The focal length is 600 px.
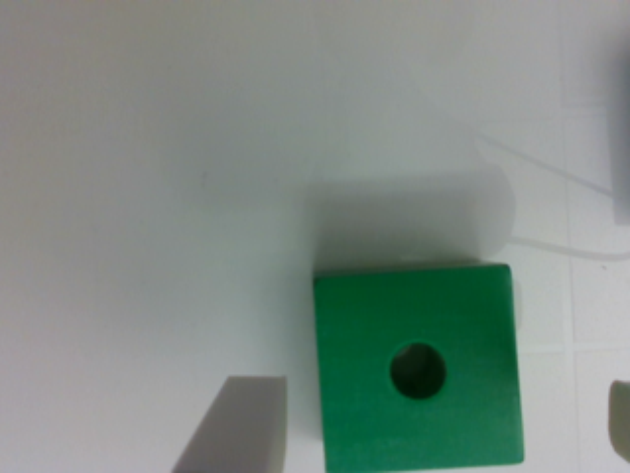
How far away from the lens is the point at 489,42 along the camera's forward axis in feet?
0.688

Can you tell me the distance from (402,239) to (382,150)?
3.2 cm

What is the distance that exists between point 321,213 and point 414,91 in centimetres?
5.3

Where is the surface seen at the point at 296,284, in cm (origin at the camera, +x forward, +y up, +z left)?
(21.0, -1.7, 0.7)

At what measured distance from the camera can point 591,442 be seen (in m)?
0.211

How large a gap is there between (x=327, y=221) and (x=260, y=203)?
2.4 centimetres

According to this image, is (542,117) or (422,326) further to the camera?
(542,117)

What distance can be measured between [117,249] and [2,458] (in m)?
0.082

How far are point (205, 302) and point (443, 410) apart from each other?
87mm

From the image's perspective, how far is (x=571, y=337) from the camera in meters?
0.211

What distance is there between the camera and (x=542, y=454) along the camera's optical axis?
211 mm

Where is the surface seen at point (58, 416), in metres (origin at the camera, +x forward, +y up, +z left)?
(0.210, -0.063, 0.089)

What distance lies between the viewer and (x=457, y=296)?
0.182m

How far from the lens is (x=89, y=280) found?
21.0 centimetres

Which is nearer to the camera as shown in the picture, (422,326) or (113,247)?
(422,326)

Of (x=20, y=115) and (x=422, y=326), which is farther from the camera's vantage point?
(x=20, y=115)

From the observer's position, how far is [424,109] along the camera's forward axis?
0.210 metres

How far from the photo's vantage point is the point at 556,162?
0.210 meters

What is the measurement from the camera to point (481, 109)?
210 mm

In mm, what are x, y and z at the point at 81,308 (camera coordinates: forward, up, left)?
(210, -25, 81)

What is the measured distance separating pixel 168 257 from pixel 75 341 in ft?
0.141
